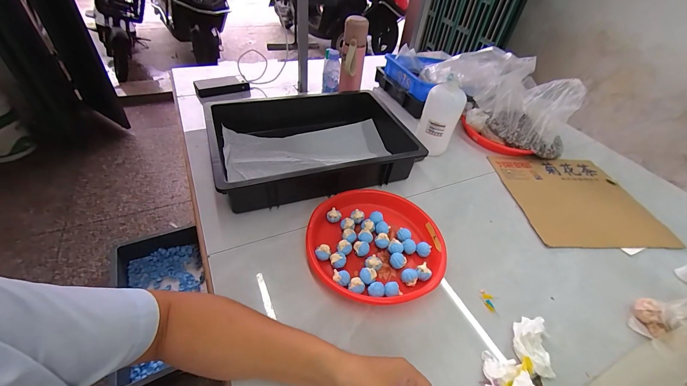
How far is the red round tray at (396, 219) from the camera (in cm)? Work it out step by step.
Edges: (305, 249), (447, 249)
True size ~ 26.8 cm
Size in pixels = 447 - 305 = 142 px
Focal length ~ 290 px
Distance from the camera = focal length * true size / size in pixels = 290 * 26.8 / 142 = 54.7 cm
